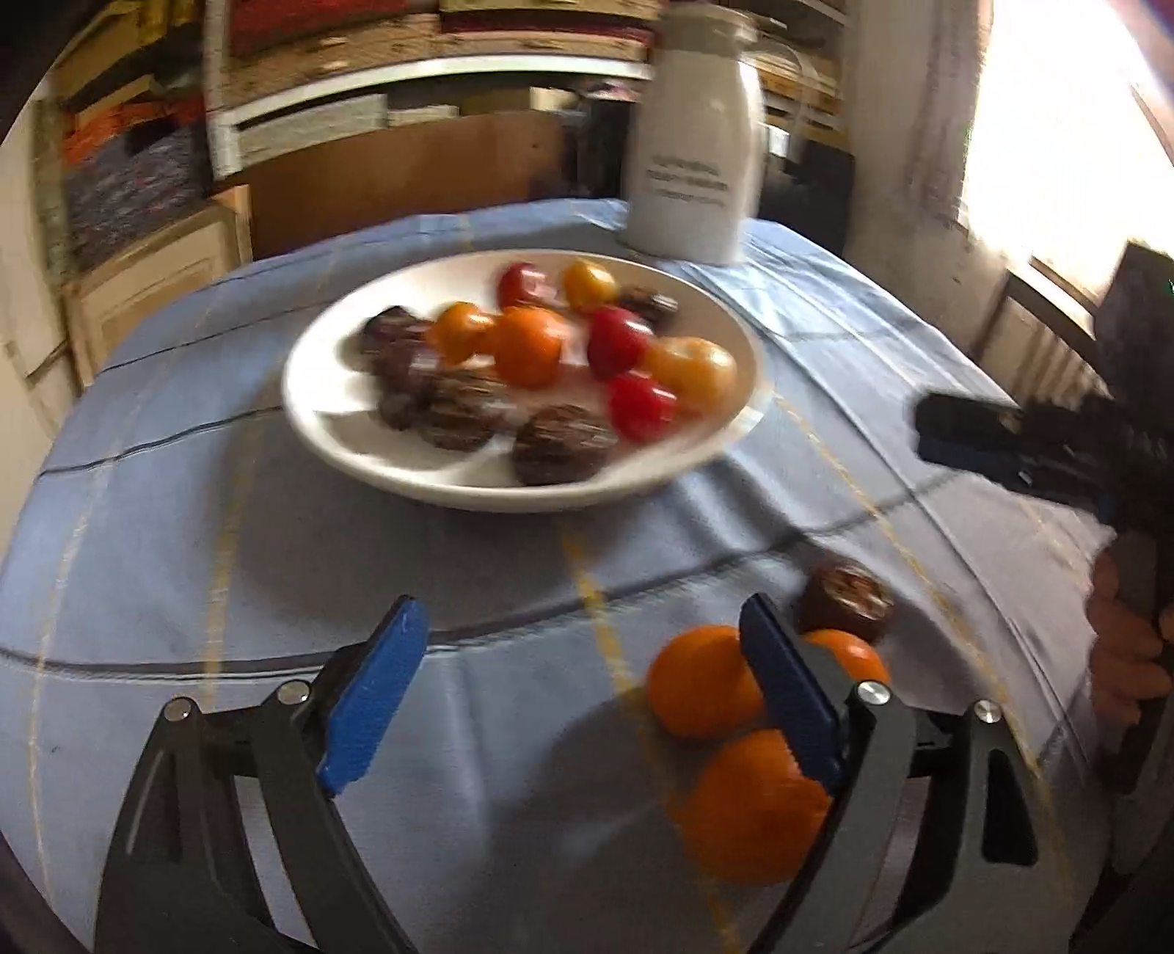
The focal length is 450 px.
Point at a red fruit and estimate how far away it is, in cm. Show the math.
Position in the image: (642, 409)
Opposite edges: (609, 387), (667, 428)
Apparent size = sqrt((667 - 609)^2 + (428 - 387)^2) = 71 px
True size: about 3.1 cm
Depth = focal length * true size / apparent size = 450 * 3.1 / 71 = 19.6 cm
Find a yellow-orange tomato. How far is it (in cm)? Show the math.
Position in the image: (695, 369)
Opposite edges: (662, 338), (726, 401)
Apparent size = sqrt((726 - 662)^2 + (401 - 338)^2) = 90 px
True size: about 4.3 cm
Depth = focal length * true size / apparent size = 450 * 4.3 / 90 = 21.5 cm
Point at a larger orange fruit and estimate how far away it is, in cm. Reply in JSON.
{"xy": [703, 690], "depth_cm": 11.1}
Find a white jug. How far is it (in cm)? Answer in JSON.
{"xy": [695, 147], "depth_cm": 32.8}
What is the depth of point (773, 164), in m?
1.323
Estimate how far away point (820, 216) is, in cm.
113.5
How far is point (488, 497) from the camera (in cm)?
14.2
